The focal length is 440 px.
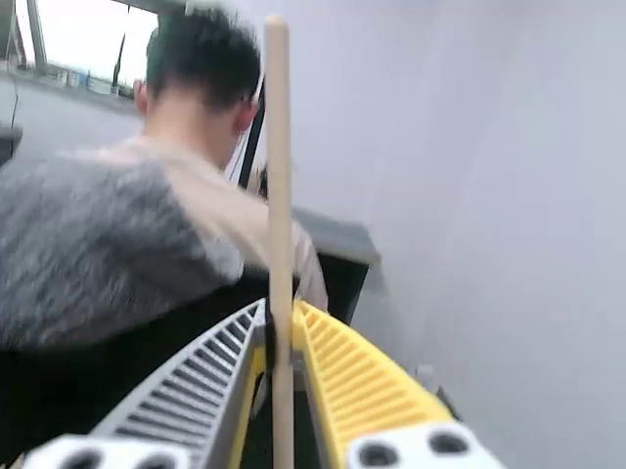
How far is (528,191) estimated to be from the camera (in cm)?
122.0

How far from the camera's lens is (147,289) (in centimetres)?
37.0

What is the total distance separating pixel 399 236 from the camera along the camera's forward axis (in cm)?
178.0

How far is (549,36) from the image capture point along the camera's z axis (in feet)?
4.109

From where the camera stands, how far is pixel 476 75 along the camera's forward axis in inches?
60.26

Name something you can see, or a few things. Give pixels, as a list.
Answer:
- single wooden chopstick [279,146]

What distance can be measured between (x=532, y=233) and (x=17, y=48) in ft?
6.571

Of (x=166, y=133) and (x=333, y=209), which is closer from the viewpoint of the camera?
(x=166, y=133)

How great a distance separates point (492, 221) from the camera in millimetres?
1340

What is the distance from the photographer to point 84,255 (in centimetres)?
34.0

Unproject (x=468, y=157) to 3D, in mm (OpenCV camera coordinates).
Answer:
(561, -240, 1511)

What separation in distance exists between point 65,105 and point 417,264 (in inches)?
61.90

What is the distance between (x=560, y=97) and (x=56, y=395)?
1.280 m

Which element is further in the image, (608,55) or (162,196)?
(608,55)

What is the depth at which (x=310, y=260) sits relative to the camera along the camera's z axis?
1.807 ft

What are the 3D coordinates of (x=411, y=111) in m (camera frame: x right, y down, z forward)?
(0.442, -0.474, 1.806)

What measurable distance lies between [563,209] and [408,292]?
0.717 m

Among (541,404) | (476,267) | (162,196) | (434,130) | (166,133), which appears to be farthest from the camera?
(434,130)
